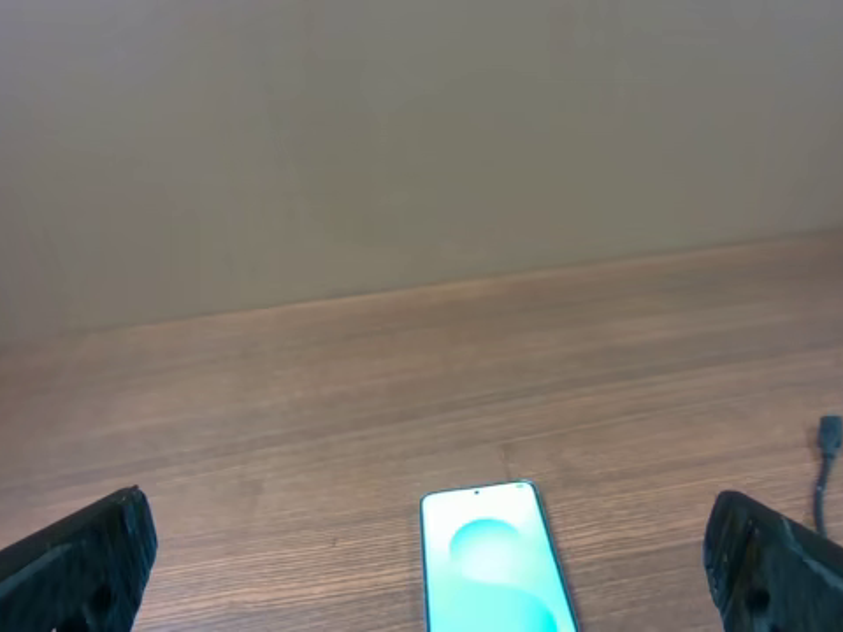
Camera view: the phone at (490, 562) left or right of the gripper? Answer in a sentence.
Relative to the end effector, the phone at (490, 562) falls on the right.
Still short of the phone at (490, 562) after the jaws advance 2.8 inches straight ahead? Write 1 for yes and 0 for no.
1
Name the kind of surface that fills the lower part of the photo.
Brown wood-grain surface
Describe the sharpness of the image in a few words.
Slightly soft and blurry
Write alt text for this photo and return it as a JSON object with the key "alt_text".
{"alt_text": "A phone with a bright teal and white screen lies between two dark gripper fingers, with the end of a dark cable at the right."}
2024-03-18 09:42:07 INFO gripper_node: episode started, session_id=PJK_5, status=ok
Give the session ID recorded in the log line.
PJK_5
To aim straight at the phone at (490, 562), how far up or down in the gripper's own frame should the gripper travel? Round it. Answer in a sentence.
In the gripper frame, the vertical correction needed to align with the phone at (490, 562) is 7 inches down.
